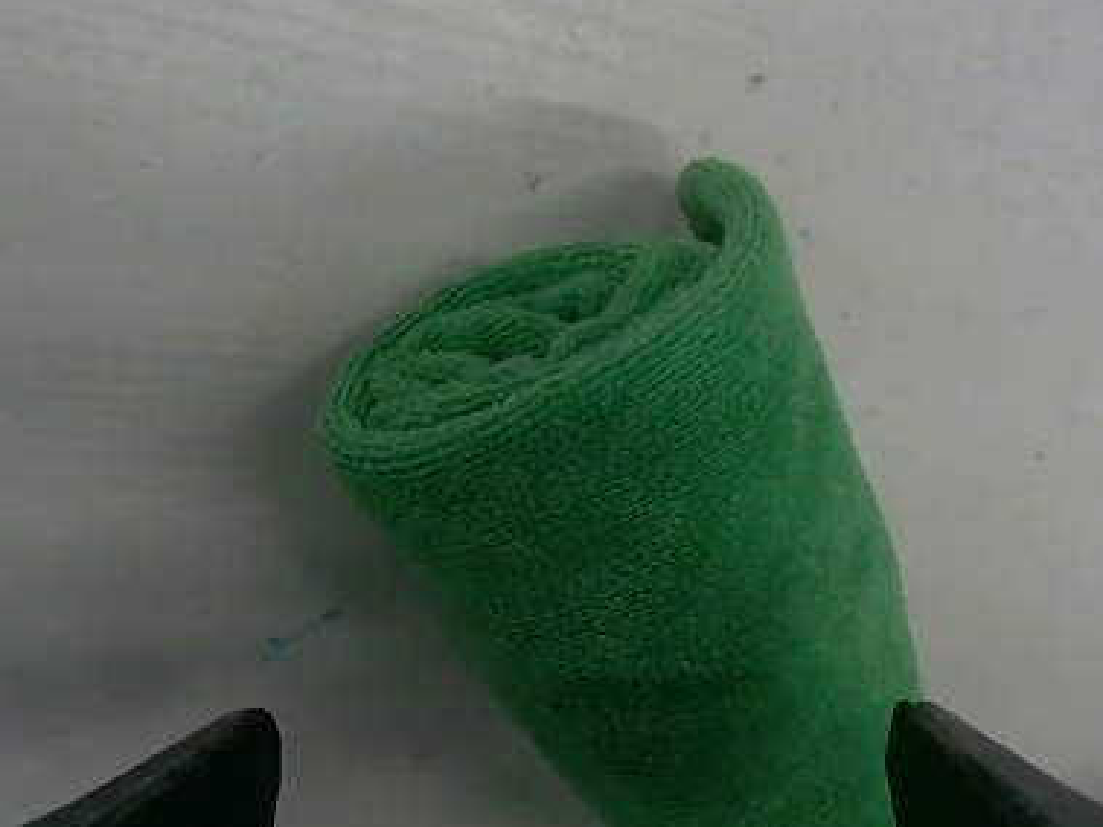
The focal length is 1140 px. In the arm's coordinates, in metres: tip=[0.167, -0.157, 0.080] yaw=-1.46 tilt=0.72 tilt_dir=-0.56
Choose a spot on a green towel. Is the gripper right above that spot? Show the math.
Green towel: at (600, 446)
Going straight down, the gripper lands at: (538, 676)
Offset right in the image ≈ 0.003 m
Offset up in the image ≈ 0.036 m
Image right, in the arm's axes = (cos(yaw), sin(yaw)) = (cos(-1.46), sin(-1.46)) = (0.111, -0.994)
Image up, in the arm's axes = (-sin(yaw), cos(yaw)) = (0.994, 0.111)
Move = offset right · image right + offset up · image up = 0.003 · (0.111, -0.994) + 0.036 · (0.994, 0.111) = (0.036, 0.001) m
New position = tip + move = (0.167, -0.157) + (0.036, 0.001) = (0.203, -0.156) m
Length of the move = √(0.036² + 0.001²) = 0.036 m
Lined up (within 0.02 m)? 0.036 ≥ 0.02, so no
